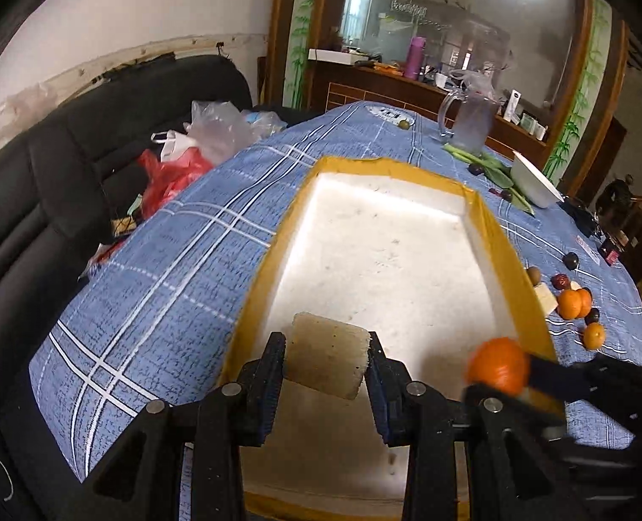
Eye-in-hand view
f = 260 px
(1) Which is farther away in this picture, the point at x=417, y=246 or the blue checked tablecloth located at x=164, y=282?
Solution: the point at x=417, y=246
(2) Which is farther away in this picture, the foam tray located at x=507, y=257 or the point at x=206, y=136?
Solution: the point at x=206, y=136
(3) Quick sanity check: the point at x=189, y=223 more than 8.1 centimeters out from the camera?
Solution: yes
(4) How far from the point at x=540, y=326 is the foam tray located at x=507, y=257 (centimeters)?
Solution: ~7.4 centimeters
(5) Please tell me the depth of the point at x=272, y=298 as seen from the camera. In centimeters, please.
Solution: ~17.1 centimeters
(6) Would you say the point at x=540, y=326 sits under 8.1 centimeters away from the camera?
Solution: no
